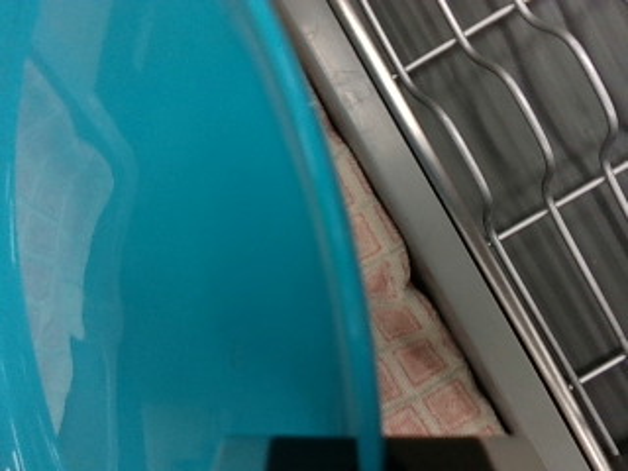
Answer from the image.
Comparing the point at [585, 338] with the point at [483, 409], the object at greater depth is the point at [585, 338].
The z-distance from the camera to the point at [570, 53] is 30 cm.
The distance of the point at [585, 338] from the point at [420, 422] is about 12 cm.
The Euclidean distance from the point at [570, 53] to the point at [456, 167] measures 8 cm.
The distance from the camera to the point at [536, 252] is 31 cm.
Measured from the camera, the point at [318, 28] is 21 cm away.
